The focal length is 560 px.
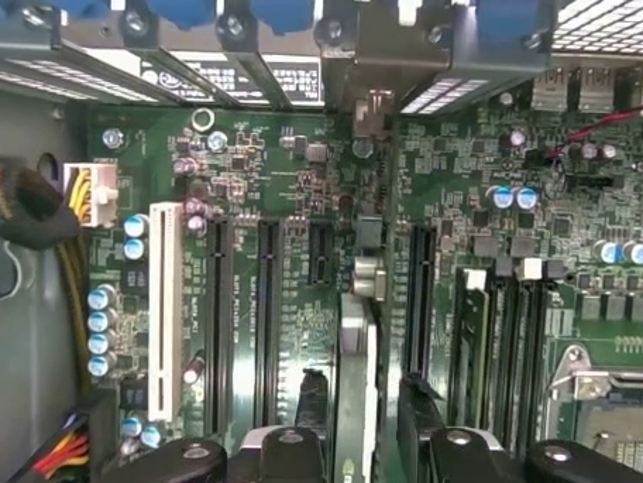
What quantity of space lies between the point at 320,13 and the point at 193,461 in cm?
8.7

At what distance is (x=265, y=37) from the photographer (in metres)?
0.113

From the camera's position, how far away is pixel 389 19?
0.112 metres

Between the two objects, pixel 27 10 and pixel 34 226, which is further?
pixel 34 226

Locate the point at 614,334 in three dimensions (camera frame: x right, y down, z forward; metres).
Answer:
(0.123, 0.039, 0.229)

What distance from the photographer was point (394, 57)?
114mm

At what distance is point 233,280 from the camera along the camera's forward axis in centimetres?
22.9

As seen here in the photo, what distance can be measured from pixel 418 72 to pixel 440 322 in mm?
132

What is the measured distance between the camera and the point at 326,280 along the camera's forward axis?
0.227 meters

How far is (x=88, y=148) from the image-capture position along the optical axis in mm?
225

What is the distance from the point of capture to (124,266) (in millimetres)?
227

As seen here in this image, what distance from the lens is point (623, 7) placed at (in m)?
0.130

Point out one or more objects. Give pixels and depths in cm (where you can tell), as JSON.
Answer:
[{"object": "processor socket", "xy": [636, 400], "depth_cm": 23.1}, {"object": "gpu", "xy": [354, 370]}]

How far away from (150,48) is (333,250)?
0.125m

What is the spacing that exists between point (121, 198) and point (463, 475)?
0.179 metres

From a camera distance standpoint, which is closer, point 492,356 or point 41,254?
point 41,254

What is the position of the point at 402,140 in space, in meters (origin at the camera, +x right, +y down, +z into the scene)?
(0.033, -0.041, 0.222)

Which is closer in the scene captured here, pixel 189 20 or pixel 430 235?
pixel 189 20
